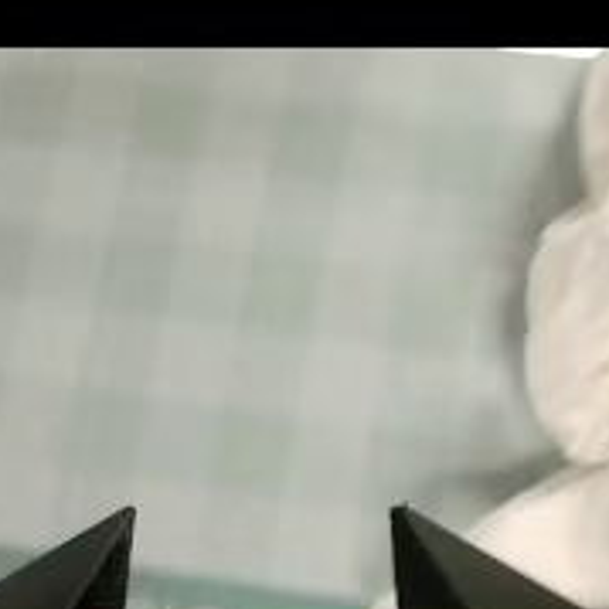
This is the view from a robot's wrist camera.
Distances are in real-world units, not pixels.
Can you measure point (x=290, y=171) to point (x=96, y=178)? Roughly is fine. 11 centimeters
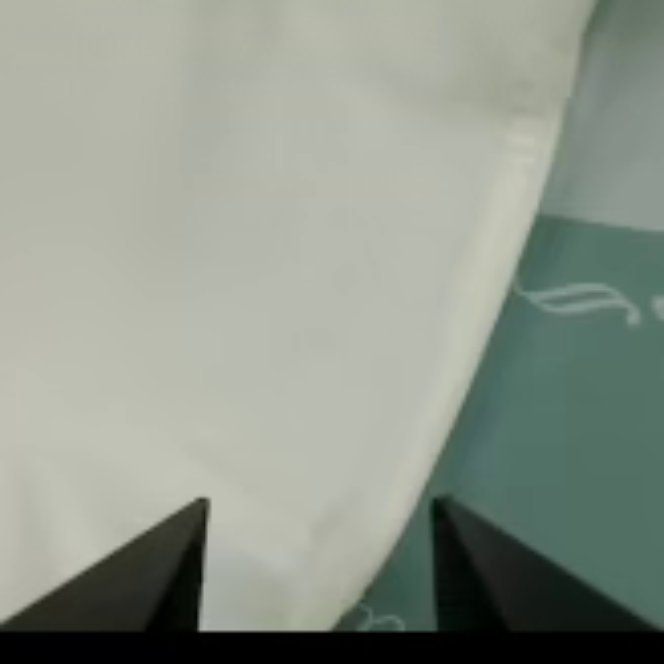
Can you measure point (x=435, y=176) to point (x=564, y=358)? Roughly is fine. 6 centimeters
